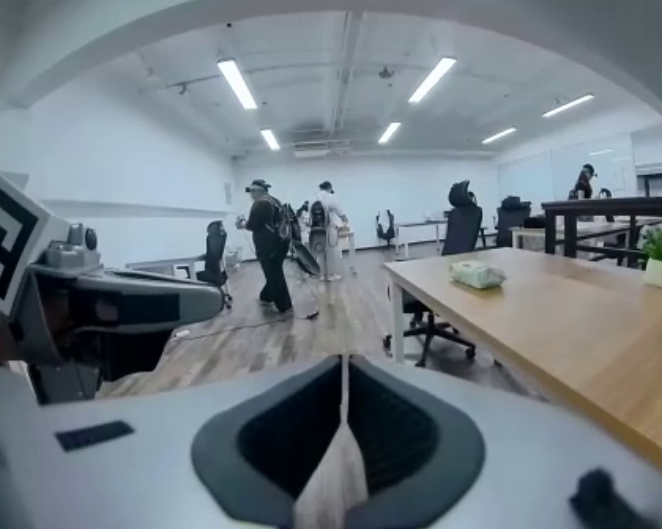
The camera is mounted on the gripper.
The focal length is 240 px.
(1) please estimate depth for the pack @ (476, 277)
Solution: Estimated at 0.67 m.
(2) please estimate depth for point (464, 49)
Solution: Estimated at 2.62 m.
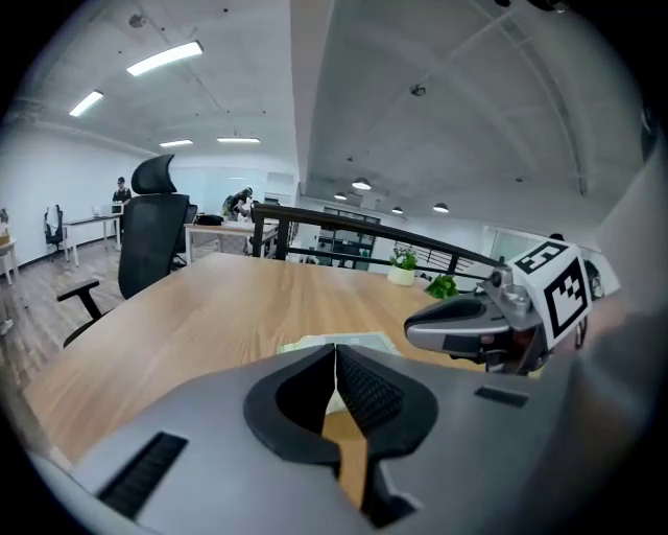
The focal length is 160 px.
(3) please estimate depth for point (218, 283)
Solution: Estimated at 0.40 m.
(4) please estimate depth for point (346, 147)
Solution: Estimated at 3.90 m.
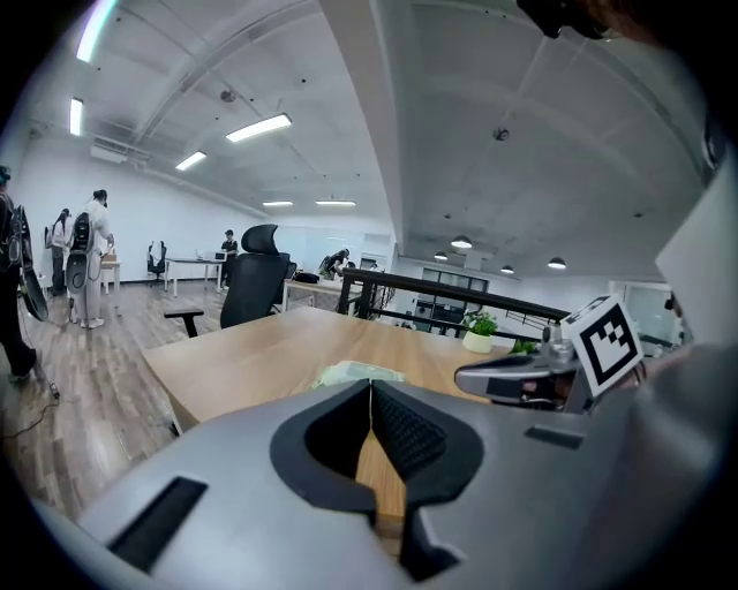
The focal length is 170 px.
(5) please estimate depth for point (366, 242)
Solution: Estimated at 5.78 m.
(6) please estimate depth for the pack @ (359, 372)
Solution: Estimated at 0.30 m.
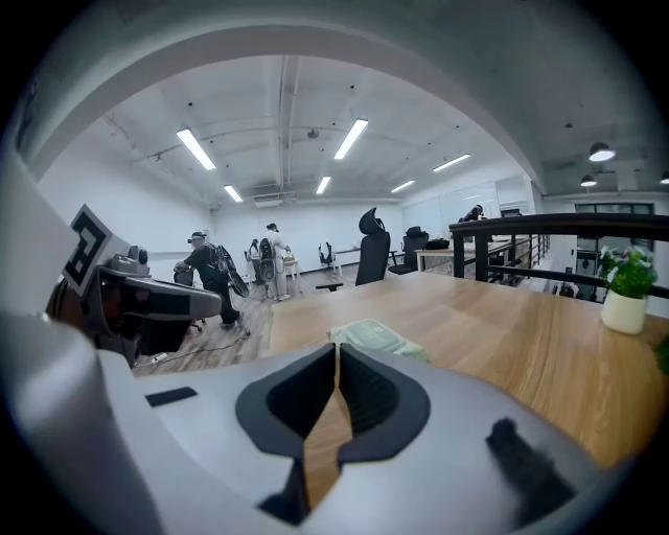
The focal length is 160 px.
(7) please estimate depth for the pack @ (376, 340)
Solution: Estimated at 0.23 m.
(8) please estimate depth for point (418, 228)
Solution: Estimated at 2.63 m.
